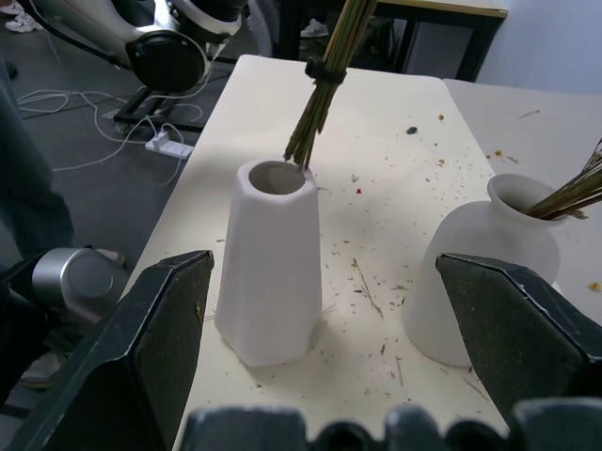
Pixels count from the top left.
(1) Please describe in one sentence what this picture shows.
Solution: Two white vases stand on a pale table scattered with plant debris, with a bundle of dried stems above the opening of one and more stems in the other, while dark gripper fingers frame the view and robotic equipment is visible at the left.
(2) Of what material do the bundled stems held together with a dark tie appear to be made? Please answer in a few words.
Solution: Dried plant stalks
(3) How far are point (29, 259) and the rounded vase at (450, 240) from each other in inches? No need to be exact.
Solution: 17
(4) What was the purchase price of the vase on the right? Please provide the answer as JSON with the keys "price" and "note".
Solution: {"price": null, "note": "The price cannot be determined from the photo."}
